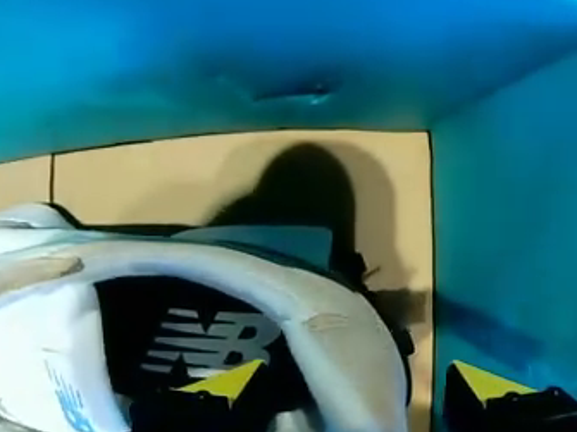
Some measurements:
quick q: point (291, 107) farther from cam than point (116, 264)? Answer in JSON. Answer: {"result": true}
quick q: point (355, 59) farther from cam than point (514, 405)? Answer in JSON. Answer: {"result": true}
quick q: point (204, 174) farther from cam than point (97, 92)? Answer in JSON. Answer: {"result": true}
